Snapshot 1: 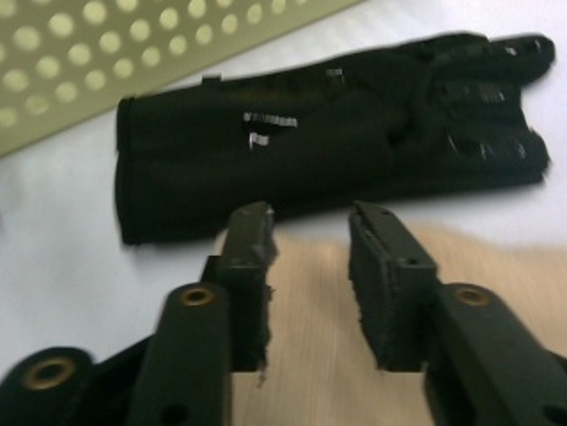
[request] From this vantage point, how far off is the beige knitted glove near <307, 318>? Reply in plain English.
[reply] Around 0.132 metres.
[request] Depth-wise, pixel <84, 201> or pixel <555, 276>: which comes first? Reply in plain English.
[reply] I'd say pixel <555, 276>.
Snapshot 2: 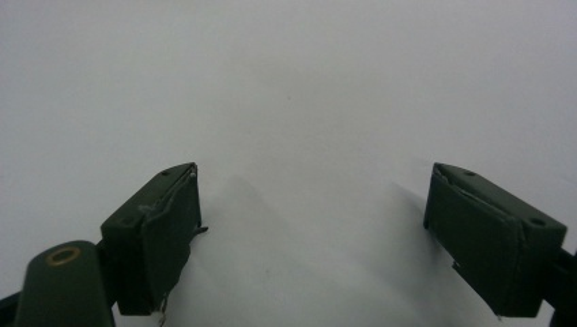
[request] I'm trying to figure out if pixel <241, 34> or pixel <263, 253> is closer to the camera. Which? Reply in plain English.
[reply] Pretty sure it's pixel <263, 253>.
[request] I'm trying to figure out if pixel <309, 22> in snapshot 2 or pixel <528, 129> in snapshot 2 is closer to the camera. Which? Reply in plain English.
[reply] Going with pixel <528, 129> in snapshot 2.
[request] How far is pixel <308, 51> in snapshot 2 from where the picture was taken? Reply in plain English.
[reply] I'd estimate 0.146 metres.
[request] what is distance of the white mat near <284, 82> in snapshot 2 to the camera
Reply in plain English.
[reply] 0.136 metres, roughly.
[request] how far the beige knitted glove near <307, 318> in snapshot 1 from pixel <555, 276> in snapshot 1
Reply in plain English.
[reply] They're about 0.088 metres apart.
